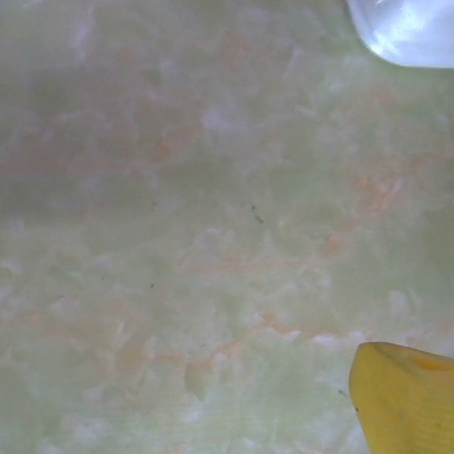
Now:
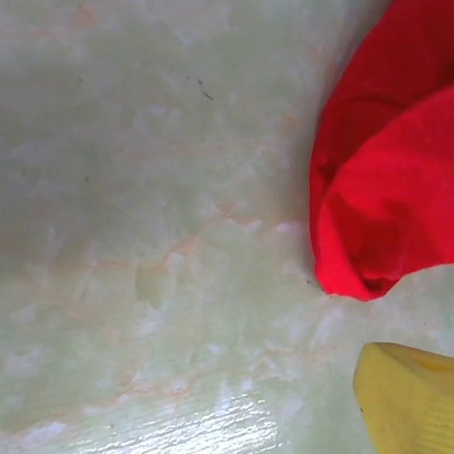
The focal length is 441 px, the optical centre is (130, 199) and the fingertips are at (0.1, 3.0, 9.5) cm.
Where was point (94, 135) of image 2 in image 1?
[161, 250]
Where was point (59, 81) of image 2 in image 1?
[137, 204]
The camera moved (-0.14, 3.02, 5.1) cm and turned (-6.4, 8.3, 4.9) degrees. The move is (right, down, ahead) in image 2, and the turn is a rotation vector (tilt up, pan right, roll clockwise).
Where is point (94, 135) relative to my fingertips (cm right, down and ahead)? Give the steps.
Match in image 1: (161, 250)
Lens distortion: small
Corrected for the turn = (161, 250) rotated by (6.4, -8.3, -4.9) degrees = (99, 200)
Disparity in y = 200 − 135 = 65 px
Pixels from centre = 200 − 199 = 1 px
Depth = (focal length × move down − pixels from centre × move ahead) ÷ disparity = (441 × 3.02 − 1 × 5.1) ÷ 65 = (1331.82 − 5.1) ÷ 65 = 1326.72 ÷ 65 = 20.4 cm
Right of the camera = (x − centre x) × depth ÷ focal length = (94 − 130) × 20.4 ÷ 441 = -1.7 cm
Down from the camera = (y − centre y) × depth ÷ focal length = (135 − 199) × 20.4 ÷ 441 = -3.0 cm
Offset = (right, down, depth) − fingertips = (-1.7, -3.0, 20.4) − (0.1, 3.0, 9.5) = (-1.8, -6.0, 10.9) cm
Between the fingers? no
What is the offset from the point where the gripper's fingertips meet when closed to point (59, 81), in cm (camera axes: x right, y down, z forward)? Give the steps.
Match in image 1: (137, 204)
Lens distortion: small
Corrected for the turn = (137, 204) rotated by (6.4, -8.3, -4.9) degrees = (71, 157)
Disparity in y = 157 − 81 = 76 px
Pixels from centre = 157 − 199 = -42 px
Depth = (focal length × move down − pixels from centre × move ahead) ÷ disparity = (441 × 3.02 − (-42) × 5.1) ÷ 76 = (1331.82 − (-214.2)) ÷ 76 = 1546.02 ÷ 76 = 20.3 cm
Right of the camera = (x − centre x) × depth ÷ focal length = (59 − 130) × 20.3 ÷ 441 = -3.3 cm
Down from the camera = (y − centre y) × depth ÷ focal length = (81 − 199) × 20.3 ÷ 441 = -5.4 cm
Offset = (right, down, depth) − fingertips = (-3.3, -5.4, 20.3) − (0.1, 3.0, 9.5) = (-3.4, -8.4, 10.8) cm
Between the fingers? no
